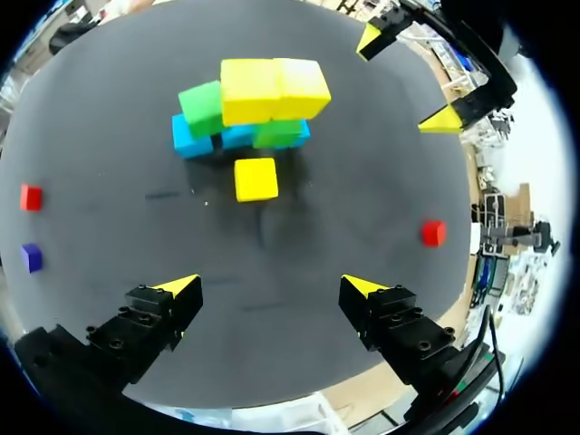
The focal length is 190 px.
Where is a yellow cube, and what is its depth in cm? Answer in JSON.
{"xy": [255, 174], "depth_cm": 14.1}
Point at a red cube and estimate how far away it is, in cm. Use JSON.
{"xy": [433, 230], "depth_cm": 21.2}
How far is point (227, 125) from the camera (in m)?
0.105
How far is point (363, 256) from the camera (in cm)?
19.6
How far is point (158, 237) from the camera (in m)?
0.148
